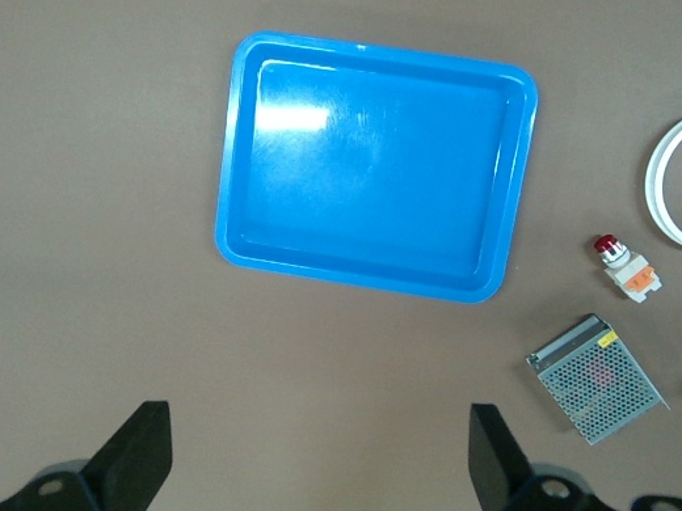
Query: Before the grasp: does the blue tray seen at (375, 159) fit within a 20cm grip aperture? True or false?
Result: false
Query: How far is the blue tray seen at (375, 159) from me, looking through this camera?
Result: about 58.7cm
